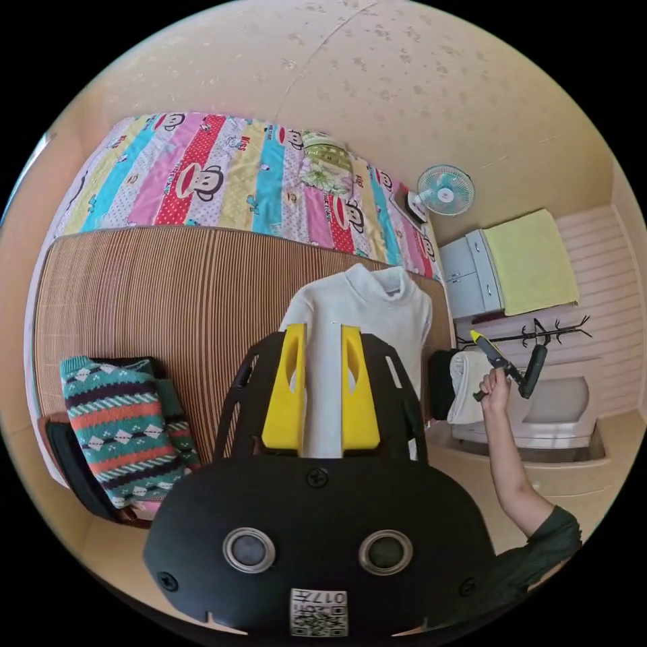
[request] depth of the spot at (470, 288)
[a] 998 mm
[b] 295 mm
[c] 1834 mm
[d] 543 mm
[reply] c
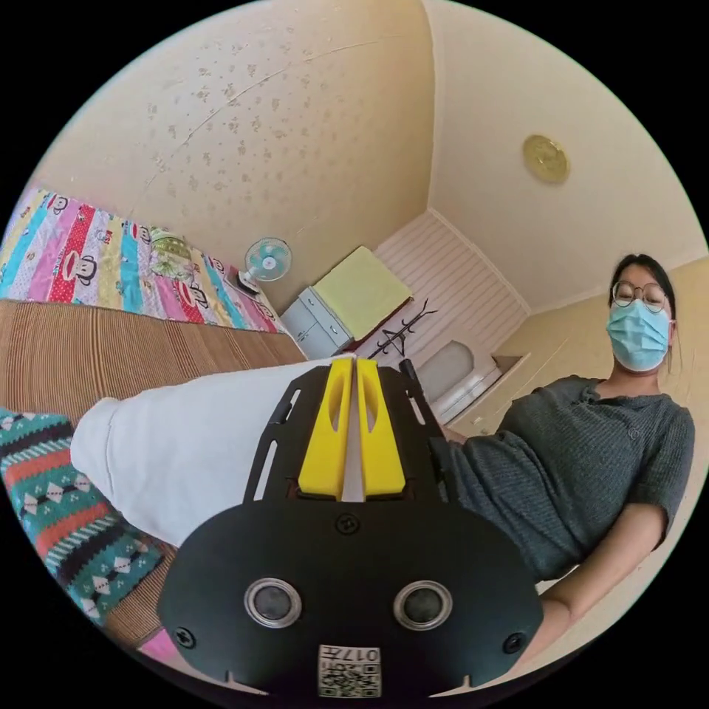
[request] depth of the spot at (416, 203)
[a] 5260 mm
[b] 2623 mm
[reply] b
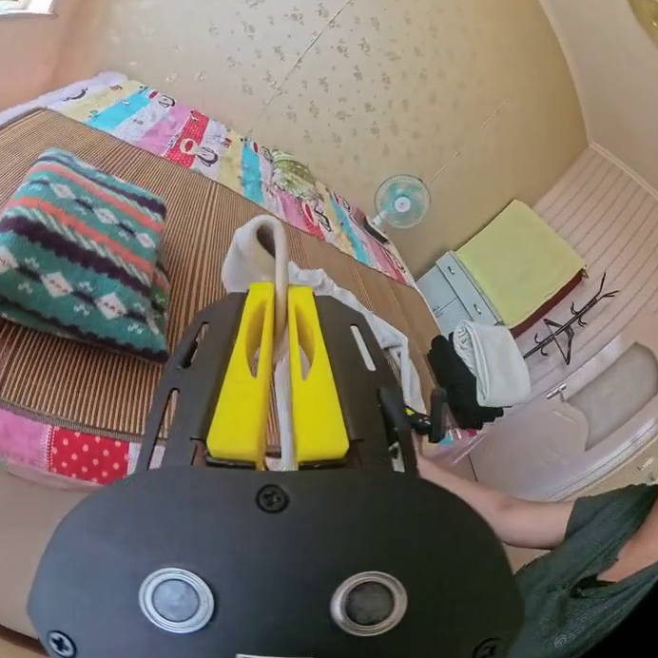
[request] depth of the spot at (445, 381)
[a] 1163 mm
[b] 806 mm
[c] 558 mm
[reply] a
